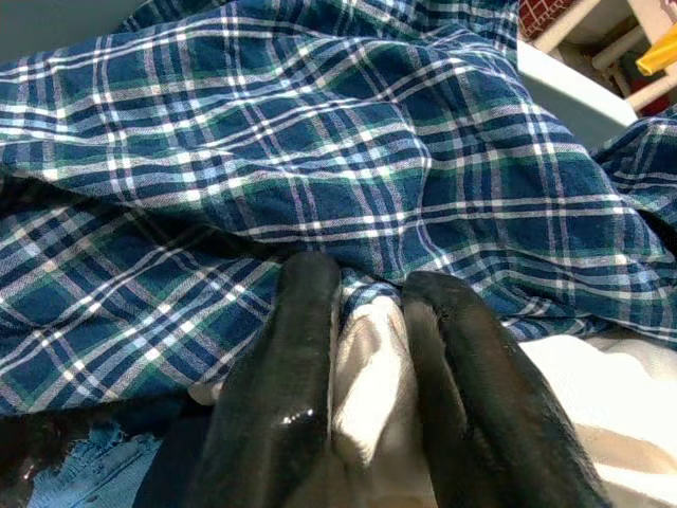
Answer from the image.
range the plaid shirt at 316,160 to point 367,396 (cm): 6.5
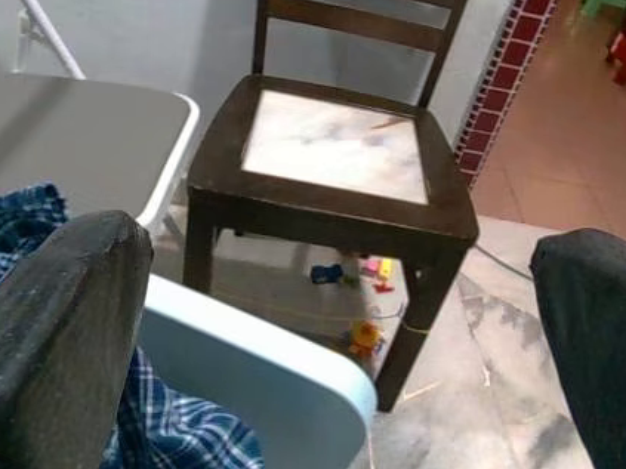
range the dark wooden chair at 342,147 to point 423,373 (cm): 51.2
